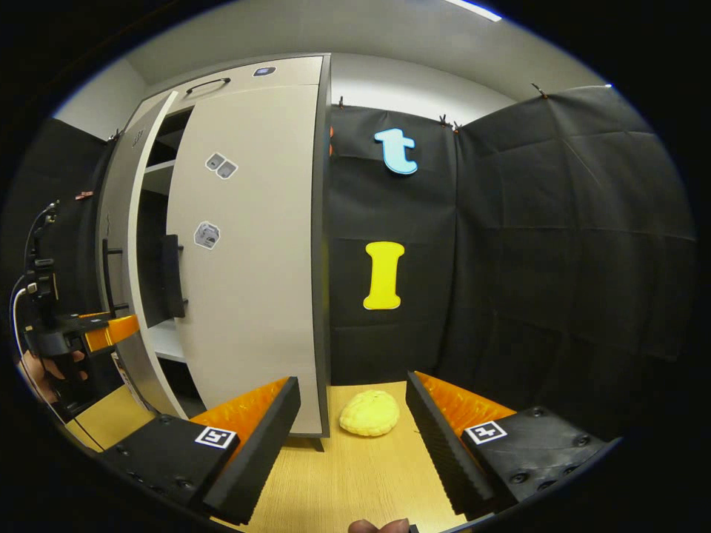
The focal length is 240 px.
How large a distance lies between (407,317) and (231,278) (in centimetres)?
83.8

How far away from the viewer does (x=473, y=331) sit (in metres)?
0.871

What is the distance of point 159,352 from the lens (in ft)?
1.119

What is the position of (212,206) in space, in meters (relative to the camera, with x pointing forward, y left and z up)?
(0.301, 0.216, 0.104)

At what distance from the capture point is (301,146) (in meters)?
0.315

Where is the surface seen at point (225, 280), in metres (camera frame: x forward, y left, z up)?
(0.318, 0.195, -0.024)

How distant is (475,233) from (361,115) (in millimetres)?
801

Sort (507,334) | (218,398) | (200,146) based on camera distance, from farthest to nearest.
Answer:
(507,334) > (218,398) > (200,146)

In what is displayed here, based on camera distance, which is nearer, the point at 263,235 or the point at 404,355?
the point at 263,235

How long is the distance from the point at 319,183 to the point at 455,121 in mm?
1180

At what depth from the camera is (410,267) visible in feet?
3.236

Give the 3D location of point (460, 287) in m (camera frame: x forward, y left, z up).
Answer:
(0.968, -0.463, -0.103)

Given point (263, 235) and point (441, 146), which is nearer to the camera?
point (263, 235)

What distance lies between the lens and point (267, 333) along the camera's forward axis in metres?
0.338

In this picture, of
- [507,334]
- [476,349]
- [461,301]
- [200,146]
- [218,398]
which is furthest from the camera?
[461,301]

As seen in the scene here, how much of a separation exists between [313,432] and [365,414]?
15.7 centimetres

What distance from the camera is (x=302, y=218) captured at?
328 millimetres

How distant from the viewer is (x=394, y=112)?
936 mm

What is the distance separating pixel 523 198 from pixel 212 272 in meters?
0.915

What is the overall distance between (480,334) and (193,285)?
3.161 feet

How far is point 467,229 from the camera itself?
937 millimetres

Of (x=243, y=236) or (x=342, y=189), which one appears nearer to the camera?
(x=243, y=236)

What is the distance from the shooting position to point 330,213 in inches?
35.94
